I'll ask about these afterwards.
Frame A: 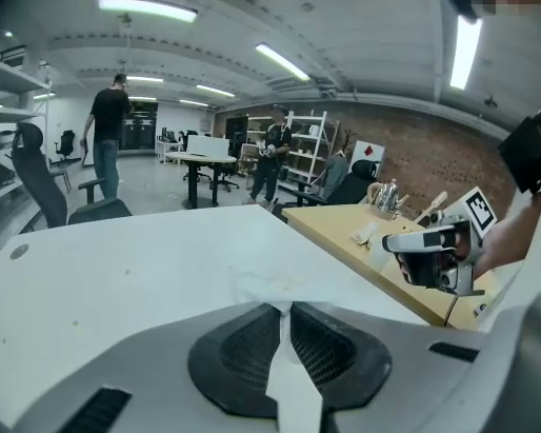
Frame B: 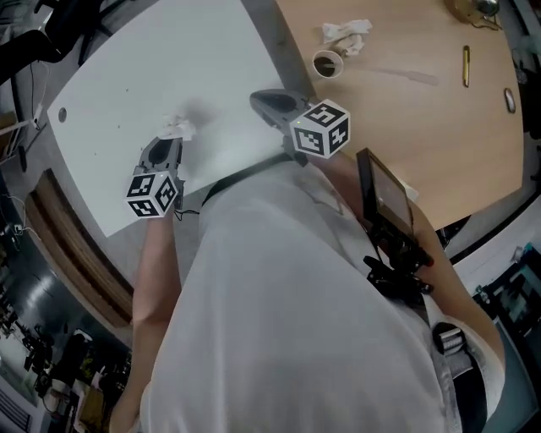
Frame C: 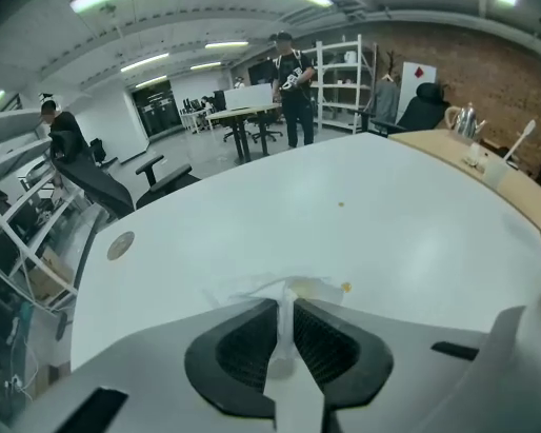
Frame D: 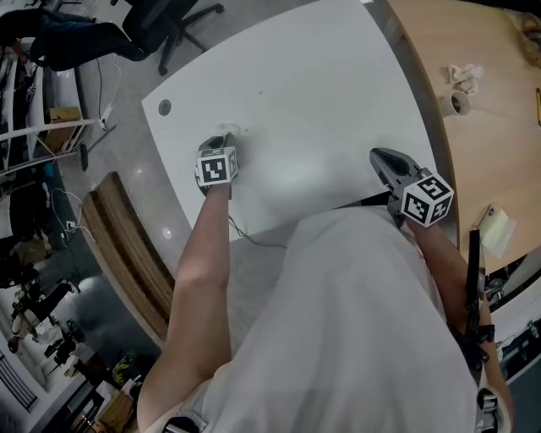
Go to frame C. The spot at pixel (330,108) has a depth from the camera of 3.47 meters.
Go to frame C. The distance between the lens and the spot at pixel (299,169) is 0.29 meters.
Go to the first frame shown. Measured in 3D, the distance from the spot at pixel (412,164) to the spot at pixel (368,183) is 2.43 meters.
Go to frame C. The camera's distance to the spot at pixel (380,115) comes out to 2.29 meters.
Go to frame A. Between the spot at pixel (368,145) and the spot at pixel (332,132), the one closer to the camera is the spot at pixel (368,145).
